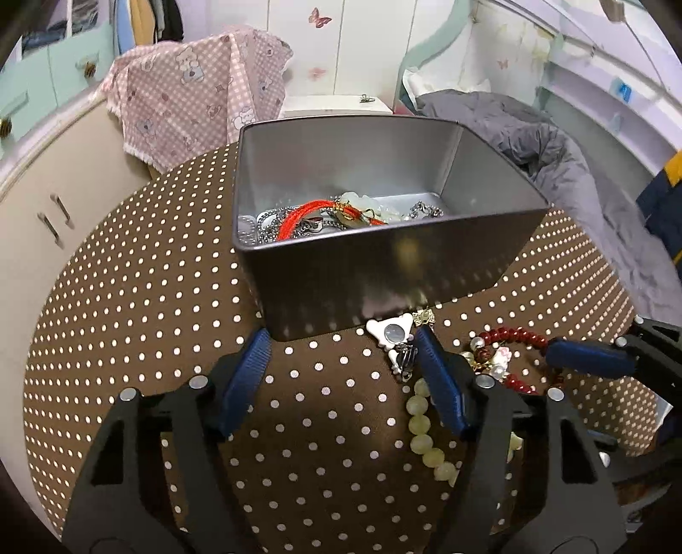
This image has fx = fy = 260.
Would you say point <297, 271> or point <517, 184> is farther from the camera? Reply in plain English.
The farther one is point <517, 184>.
Determine whether point <296, 199> is located at a distance greater than 40 cm from the camera.
no
Need to know the nearer one: point <547, 160> or point <245, 377>. Reply in plain English.
Going with point <245, 377>.
What's the distance from my viewpoint to point <290, 298>, in cm? Reply in plain English.
Roughly 9.2 cm.
distance from camera to point <564, 236>, in cm? Reply in plain English.
Looks like 19.4 cm.
how far is point <245, 377> from point <564, 236> in real life
(in cm) Reply in plain English.
Approximately 28.8 cm.
How far is point <547, 160> to point <290, 298>, in cm? Reply in plain English.
I get 107.4 cm.
